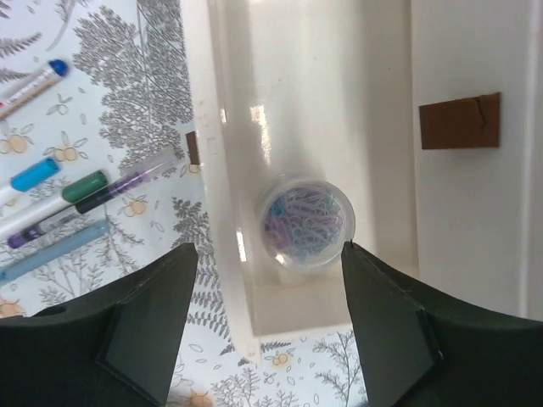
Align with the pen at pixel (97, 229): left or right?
left

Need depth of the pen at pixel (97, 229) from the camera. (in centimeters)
24.8

